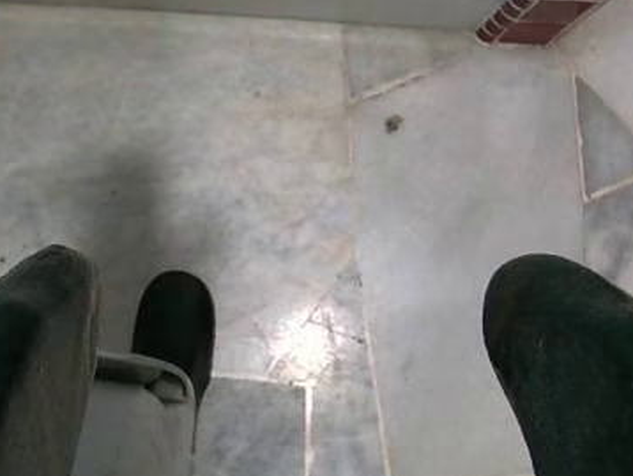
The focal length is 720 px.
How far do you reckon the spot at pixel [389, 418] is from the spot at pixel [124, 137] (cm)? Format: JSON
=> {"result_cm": 34.6}
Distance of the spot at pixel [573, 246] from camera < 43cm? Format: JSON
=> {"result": false}
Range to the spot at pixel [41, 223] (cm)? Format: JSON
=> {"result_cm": 62.7}
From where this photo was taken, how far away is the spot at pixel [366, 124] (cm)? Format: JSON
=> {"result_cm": 66.8}
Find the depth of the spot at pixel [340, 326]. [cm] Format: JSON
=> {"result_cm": 65.1}
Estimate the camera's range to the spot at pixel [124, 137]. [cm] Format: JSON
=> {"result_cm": 64.1}
